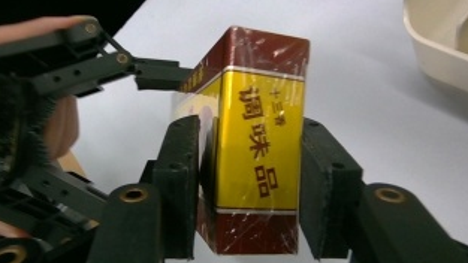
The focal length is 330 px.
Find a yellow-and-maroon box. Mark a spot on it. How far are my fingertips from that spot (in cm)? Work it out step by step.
Where the fingertips would meet: pixel (241, 145), depth ≈ 11.2 cm
Yellow-and-maroon box: pixel (241, 90), depth ≈ 8.4 cm
Forward = object depth - fingertip depth = 8.4 - 11.2 = -2.8 cm
Right of the fingertips ≈ -0.2 cm
Down from the fingertips ≈ -1.6 cm
Total distance = √(forward² + right² + down²) = √((-2.8)² + (-0.2)² + (-1.6)²) = 3.2 cm
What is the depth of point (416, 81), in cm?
22.1
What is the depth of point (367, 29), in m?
0.258
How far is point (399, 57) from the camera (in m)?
0.234
